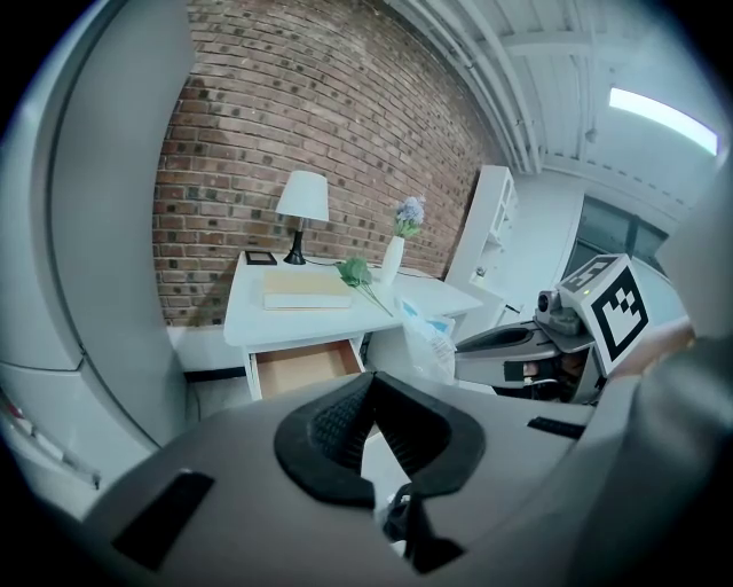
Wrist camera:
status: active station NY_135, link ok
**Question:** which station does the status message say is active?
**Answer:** the active station is NY_135.

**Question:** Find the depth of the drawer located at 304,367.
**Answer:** Maybe 50.6 cm.

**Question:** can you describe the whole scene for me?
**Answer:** a white desk stands against a brick wall, with a lamp, a vase of flowers, a book-like block and a leafy stem on top, and its drawer is pulled open. a clear plastic bag is at the desk's edge, and a second gripper with a black and white marker cube is on the right. there's a white shelf unit in the back and a bright ceiling light above.

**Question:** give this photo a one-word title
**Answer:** workspace

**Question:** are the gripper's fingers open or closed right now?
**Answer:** closed or nearly closed

